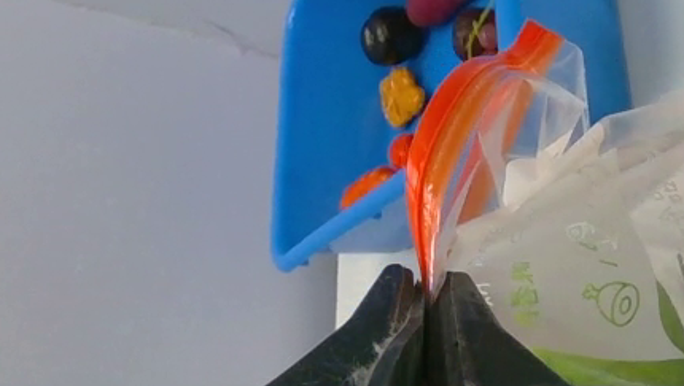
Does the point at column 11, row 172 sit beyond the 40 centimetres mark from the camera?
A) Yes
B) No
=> A
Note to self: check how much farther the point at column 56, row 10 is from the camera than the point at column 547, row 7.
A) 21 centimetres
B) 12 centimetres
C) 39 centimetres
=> C
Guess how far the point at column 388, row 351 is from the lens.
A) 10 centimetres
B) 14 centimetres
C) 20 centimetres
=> A
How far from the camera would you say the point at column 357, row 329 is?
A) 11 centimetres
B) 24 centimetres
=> A
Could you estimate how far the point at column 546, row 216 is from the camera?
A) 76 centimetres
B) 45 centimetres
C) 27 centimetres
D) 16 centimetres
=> D
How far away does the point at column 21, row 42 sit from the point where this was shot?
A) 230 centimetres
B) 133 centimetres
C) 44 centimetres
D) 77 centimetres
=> D
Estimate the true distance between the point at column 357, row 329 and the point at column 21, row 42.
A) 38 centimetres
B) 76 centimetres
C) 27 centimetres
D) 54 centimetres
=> B
